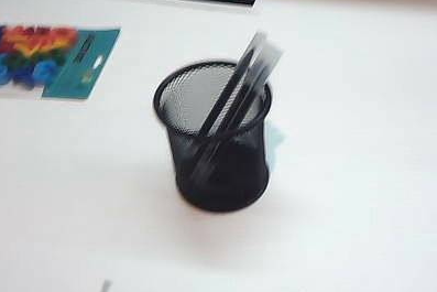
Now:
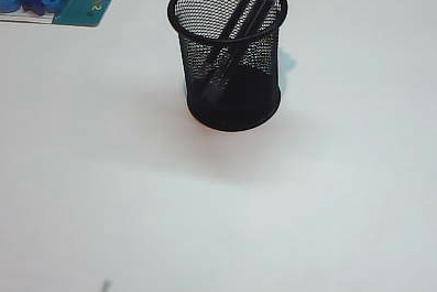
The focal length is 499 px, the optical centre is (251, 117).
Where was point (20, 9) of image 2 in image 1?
[10, 82]
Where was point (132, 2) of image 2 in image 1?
[122, 73]
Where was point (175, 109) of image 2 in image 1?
[165, 190]
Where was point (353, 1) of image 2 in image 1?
[341, 69]
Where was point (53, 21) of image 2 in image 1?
[43, 94]
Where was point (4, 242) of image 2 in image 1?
out of view
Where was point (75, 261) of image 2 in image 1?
out of view
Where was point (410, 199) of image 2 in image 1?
[400, 289]
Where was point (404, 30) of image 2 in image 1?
[391, 99]
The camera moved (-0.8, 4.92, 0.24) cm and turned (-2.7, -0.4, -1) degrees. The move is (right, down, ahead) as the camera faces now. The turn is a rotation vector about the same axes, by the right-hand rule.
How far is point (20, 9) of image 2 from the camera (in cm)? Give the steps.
In image 1: (10, 82)
Lens distortion: small
Corrected for the turn = (10, 82) rotated by (2.7, 0.4, 1) degrees = (14, 54)
Shift in y = 54 - 9 = 45 px
Pixels from centre = 54 - 117 = -63 px
Depth = (focal length * move down - pixels from centre * move ahead) / shift = (499 * 4.92 - (-63) * 0.24) / 45 = (2455.08 - (-15.12)) / 45 = 2470.2 / 45 = 54.9 cm
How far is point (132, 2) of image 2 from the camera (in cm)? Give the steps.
In image 1: (122, 73)
Lens distortion: small
Corrected for the turn = (122, 73) rotated by (2.7, 0.4, 1) degrees = (126, 47)
Shift in y = 47 - 2 = 45 px
Pixels from centre = 47 - 117 = -70 px
Depth = (focal length * move down - pixels from centre * move ahead) / shift = (499 * 4.92 - (-70) * 0.24) / 45 = (2455.08 - (-16.8)) / 45 = 2471.88 / 45 = 54.9 cm
